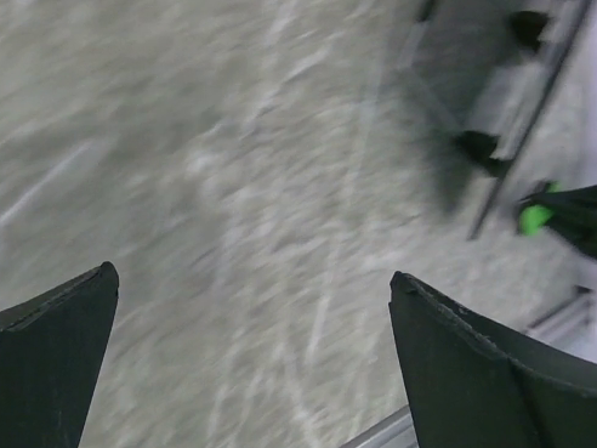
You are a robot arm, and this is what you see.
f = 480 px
- How far would I have to move to get from the surface at (70,187) to the surface at (140,81) in a straight line?
- 7.6 cm
- how far away is the surface at (140,81) from the camera in this shot
- 28.3 cm
- Find the distance between the surface at (47,56) and the surface at (301,205).
- 20.3 cm
- How far off is the surface at (70,187) from whoever took this picture?
- 26.8 cm
- Which has the larger depth value, the surface at (285,183) or the surface at (100,78)?
- the surface at (285,183)
- Judge whether the surface at (47,56) lies more than 50 cm away from the camera.
- no
